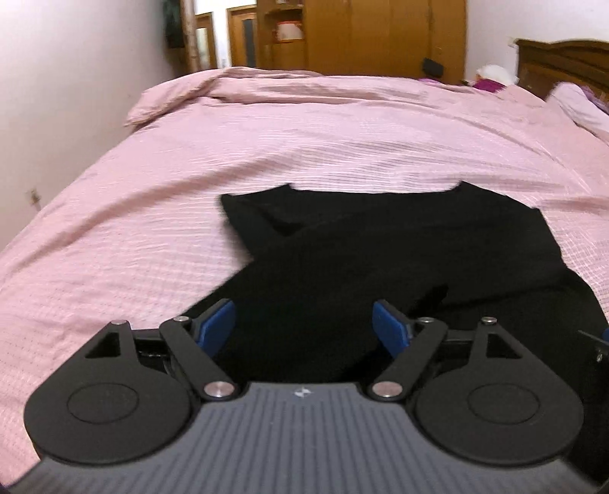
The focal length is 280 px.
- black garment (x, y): (399, 258)
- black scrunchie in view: False.
